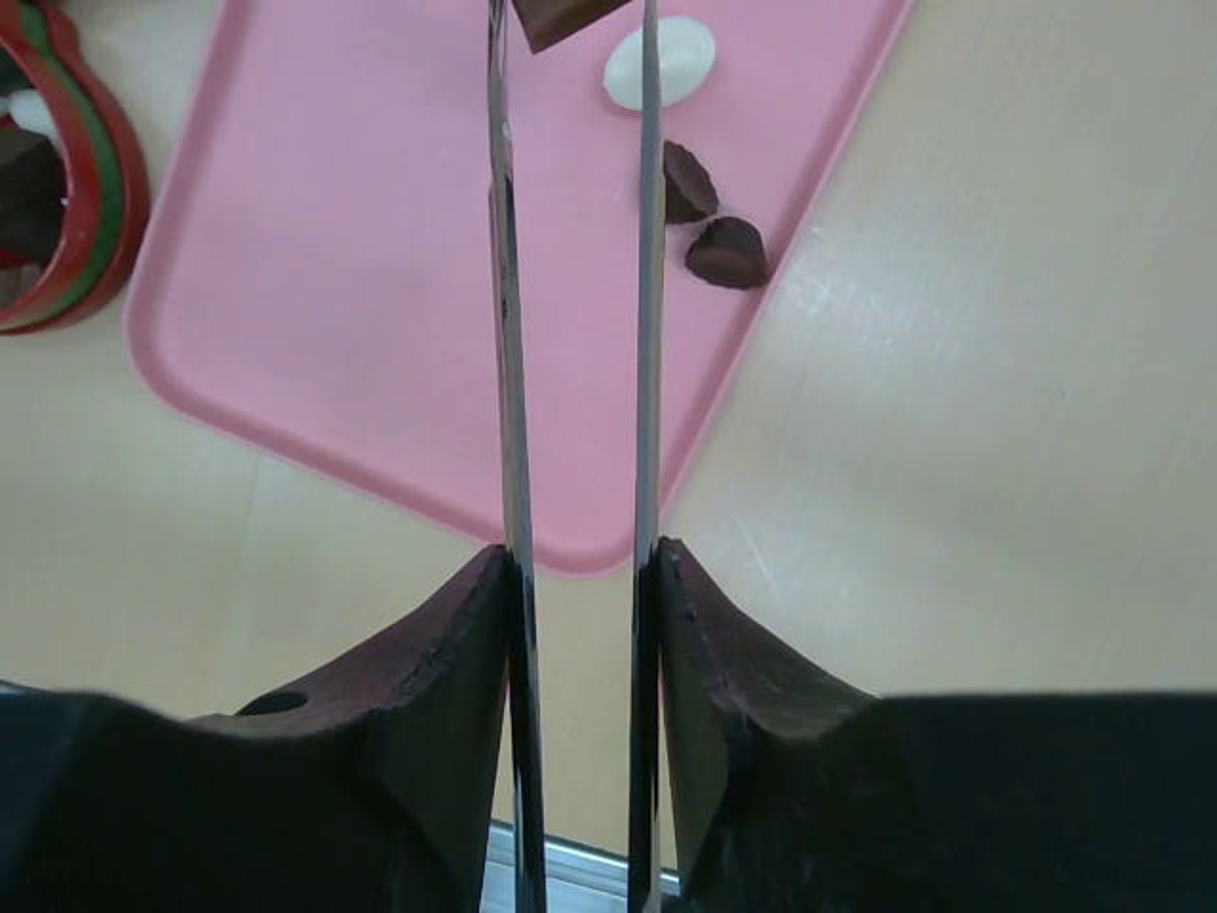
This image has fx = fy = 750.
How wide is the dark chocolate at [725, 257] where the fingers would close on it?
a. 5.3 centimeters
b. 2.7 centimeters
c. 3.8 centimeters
b.
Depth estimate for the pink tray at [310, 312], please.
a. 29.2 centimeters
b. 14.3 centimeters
a.
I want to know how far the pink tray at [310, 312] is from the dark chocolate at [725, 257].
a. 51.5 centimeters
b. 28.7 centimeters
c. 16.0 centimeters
c.
